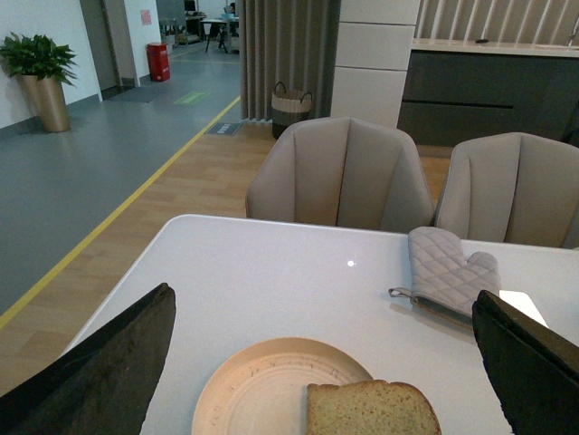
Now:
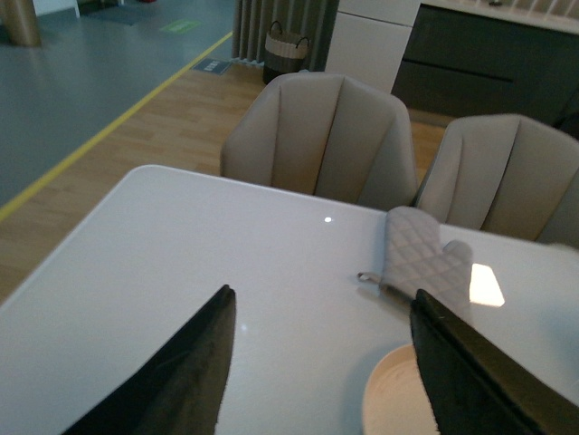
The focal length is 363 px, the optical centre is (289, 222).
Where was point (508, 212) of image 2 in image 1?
[527, 224]
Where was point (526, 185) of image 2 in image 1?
[540, 196]
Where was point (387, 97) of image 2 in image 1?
[393, 131]
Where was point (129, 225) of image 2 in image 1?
[172, 267]
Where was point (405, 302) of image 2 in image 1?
[440, 311]
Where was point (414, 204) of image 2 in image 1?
[433, 225]
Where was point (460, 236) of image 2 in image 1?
[482, 248]
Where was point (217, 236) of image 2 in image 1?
[252, 270]
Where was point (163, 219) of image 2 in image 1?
[201, 260]
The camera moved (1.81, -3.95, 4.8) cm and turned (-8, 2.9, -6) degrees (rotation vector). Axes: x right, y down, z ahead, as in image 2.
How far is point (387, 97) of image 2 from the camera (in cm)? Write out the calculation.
Same point in image 1: (393, 131)
Lens distortion: small
Corrected for the turn = (393, 131) rotated by (8, -2.9, 6) degrees = (389, 88)
Shift in y = 88 - 97 = -9 px, too small to triangulate
Depth ≈ 84.9 cm
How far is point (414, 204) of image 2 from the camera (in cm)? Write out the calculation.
Same point in image 1: (433, 225)
Lens distortion: small
Corrected for the turn = (433, 225) rotated by (8, -2.9, 6) degrees = (414, 189)
Shift in y = 189 - 204 = -15 px
Pixels from centre = 189 - 222 = -33 px
Depth = (focal length × move down - pixels from centre × move ahead) / shift = (363 × (-3.95) - (-33) × 4.8) / (-15) = (-1433.85 - (-158.4)) / (-15) = -1275.45 / (-15) = 85.0 cm
